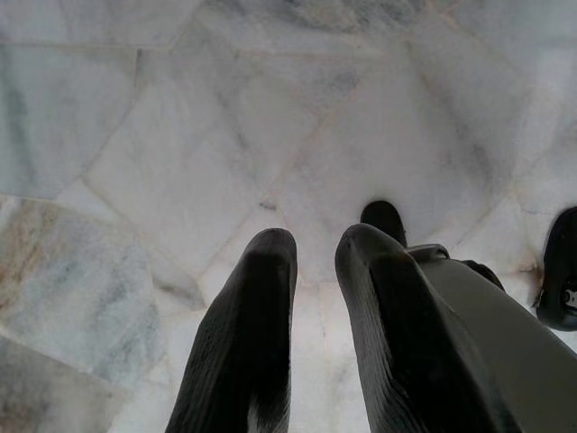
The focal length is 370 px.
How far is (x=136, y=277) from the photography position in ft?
2.370

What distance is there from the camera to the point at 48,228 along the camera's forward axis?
747mm

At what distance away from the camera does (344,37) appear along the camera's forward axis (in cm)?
61.7

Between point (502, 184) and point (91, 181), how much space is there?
0.748 meters

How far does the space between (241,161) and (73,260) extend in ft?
1.331

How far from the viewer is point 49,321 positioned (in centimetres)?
76.4

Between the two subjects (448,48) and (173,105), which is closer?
(448,48)

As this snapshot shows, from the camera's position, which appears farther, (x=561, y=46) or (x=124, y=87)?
(x=124, y=87)

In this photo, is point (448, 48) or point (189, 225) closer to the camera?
point (448, 48)

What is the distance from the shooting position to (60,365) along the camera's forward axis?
76.7 cm

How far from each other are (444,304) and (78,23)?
0.881 metres

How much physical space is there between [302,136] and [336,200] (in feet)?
0.413

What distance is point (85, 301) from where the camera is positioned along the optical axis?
2.447ft

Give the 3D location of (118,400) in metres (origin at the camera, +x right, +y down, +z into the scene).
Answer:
(-0.354, 0.380, 0.752)

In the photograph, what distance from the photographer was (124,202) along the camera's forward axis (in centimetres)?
71.3

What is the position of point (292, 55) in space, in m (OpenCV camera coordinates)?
(0.003, -0.275, 0.631)

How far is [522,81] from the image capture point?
22.97 inches

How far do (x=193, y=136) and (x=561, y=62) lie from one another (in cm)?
61.8

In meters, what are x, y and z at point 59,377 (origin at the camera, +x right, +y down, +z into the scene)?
(-0.487, 0.340, 0.770)

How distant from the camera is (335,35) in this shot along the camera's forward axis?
61.9 centimetres

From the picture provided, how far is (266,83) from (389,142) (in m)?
0.237
